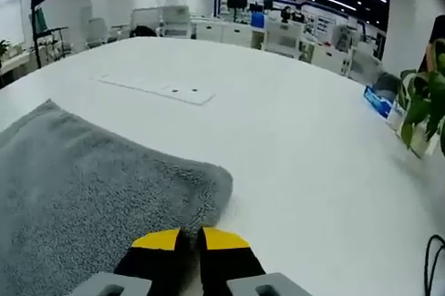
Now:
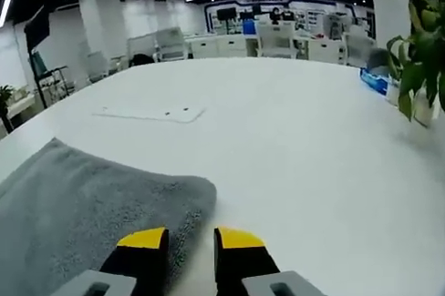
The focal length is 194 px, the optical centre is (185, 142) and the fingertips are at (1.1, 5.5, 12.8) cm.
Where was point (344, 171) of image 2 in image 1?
[343, 182]
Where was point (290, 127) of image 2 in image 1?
[299, 130]
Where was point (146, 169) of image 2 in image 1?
[155, 149]
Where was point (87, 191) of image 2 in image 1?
[86, 167]
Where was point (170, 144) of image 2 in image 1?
[181, 125]
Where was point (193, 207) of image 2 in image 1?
[208, 200]
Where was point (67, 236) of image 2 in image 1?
[62, 218]
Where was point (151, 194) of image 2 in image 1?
[162, 179]
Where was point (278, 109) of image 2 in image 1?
[288, 110]
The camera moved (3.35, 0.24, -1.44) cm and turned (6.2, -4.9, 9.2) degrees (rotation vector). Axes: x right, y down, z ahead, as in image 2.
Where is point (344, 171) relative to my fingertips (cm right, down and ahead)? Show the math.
In image 1: (343, 182)
Lens distortion: too large to triangulate
Depth by eye ≈ 15.3 cm
Right of the camera ≈ 16.9 cm
Down from the camera ≈ 3.1 cm
Offset = (right, down, depth) − fingertips = (16.9, 3.1, 15.3) − (1.1, 5.5, 12.8) = (15.8, -2.4, 2.5) cm
Between the fingers? no
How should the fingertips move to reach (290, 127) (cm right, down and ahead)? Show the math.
In image 1: (299, 130)
Lens distortion: too large to triangulate
Depth by eye ≈ 24.1 cm
Right of the camera ≈ 14.6 cm
Down from the camera ≈ -2.1 cm
Offset = (right, down, depth) − fingertips = (14.6, -2.1, 24.1) − (1.1, 5.5, 12.8) = (13.5, -7.6, 11.3) cm
Between the fingers? no
